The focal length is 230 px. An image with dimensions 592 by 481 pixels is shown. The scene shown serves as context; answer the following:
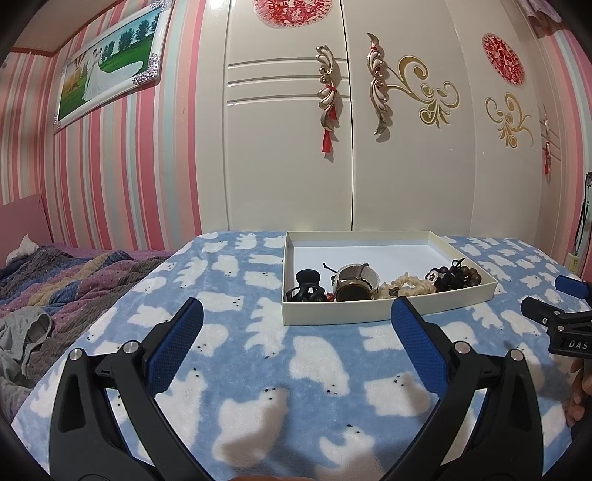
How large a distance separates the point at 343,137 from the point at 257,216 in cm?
28.7

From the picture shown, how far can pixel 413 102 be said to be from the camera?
45.5cm

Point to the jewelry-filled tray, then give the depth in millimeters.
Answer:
(385, 315), 244 millimeters

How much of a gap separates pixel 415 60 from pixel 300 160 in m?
0.44

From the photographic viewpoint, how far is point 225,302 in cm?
28.4

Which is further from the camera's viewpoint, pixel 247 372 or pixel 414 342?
pixel 247 372

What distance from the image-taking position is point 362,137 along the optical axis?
0.49m

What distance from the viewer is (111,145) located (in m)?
1.04

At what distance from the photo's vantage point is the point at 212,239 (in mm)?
511

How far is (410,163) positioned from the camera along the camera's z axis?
1.650ft

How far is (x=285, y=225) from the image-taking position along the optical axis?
1.864 feet

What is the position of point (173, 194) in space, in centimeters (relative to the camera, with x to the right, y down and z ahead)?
(-68.8, -23.4, 113.8)

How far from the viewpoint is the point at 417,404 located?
0.433ft

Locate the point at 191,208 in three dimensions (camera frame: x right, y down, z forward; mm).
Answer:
(-571, -150, 1159)

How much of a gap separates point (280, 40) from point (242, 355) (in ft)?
2.13

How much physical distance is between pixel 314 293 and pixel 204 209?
422 mm

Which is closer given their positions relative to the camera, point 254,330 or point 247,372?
point 247,372

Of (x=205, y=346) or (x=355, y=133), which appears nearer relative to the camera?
(x=205, y=346)
